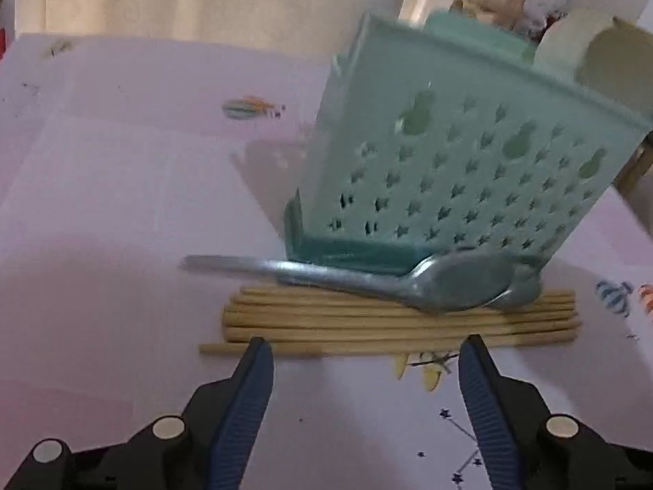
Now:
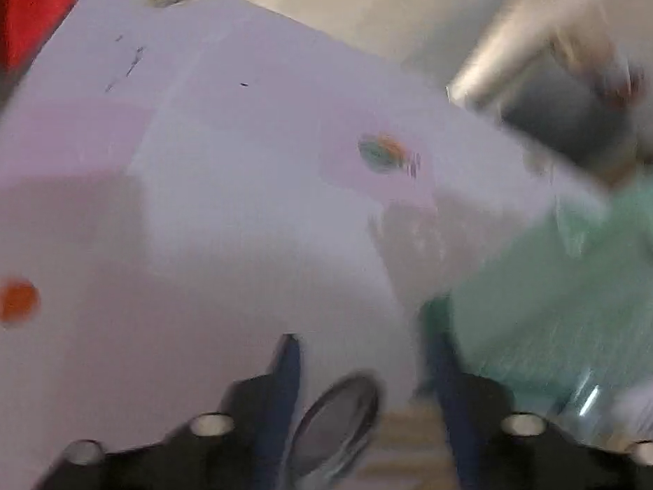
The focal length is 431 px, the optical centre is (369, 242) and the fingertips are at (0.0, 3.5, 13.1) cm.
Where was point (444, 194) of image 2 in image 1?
[312, 125]
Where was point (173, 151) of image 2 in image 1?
[60, 143]
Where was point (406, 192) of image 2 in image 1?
[269, 129]
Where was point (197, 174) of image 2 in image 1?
[78, 153]
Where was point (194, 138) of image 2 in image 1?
[77, 131]
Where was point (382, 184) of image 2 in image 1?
[244, 127]
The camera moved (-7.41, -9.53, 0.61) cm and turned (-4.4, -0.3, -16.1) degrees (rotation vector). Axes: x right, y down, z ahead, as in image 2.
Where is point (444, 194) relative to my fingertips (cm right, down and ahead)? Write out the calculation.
Match in image 1: (312, 125)
Lens distortion: small
Without the rotation = (312, 125) rotated by (4.4, 0.3, 16.1) degrees = (353, 78)
Disparity in y = 78 - 194 = -116 px
Pixels from centre = 78 - 242 = -164 px
Depth = (focal length * move down - pixels from centre * move ahead) / disparity = (431 * (-9.53) - (-164) * 0.61) / (-116) = (-4107.43 - (-100.04)) / (-116) = -4007.39 / (-116) = 34.5 cm
Right of the camera = (x - centre x) * depth / focal length = (444 - 369) * 34.5 / 431 = 6.0 cm
Down from the camera = (y - centre y) * depth / focal length = (194 - 242) * 34.5 / 431 = -3.8 cm
From the fingertips = (right, down, depth) - fingertips = (6.0, -3.8, 34.5) - (0.0, 3.5, 13.1) = (6.0, -7.3, 21.4) cm
Between the fingers? no
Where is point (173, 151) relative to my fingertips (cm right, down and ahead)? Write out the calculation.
Match in image 1: (60, 143)
Lens distortion: too large to triangulate
Depth ≈ 23.2 cm
Right of the camera ≈ -11.6 cm
Down from the camera ≈ -5.4 cm
From the fingertips = (right, down, depth) - fingertips = (-11.6, -5.4, 23.2) - (0.0, 3.5, 13.1) = (-11.6, -8.9, 10.1) cm
Between the fingers? no
